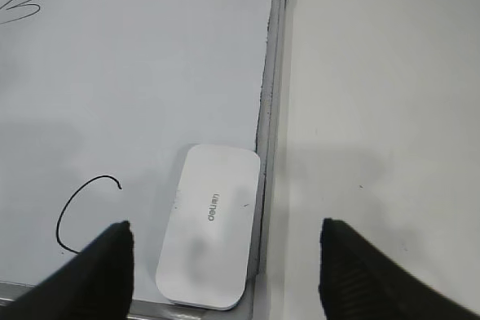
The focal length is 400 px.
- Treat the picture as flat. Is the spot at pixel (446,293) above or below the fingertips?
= below
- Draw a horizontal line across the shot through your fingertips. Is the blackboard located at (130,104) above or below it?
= above
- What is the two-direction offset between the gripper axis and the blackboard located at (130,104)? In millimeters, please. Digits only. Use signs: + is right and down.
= [-89, 39]
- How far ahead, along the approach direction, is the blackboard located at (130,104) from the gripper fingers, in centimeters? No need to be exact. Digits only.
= 29
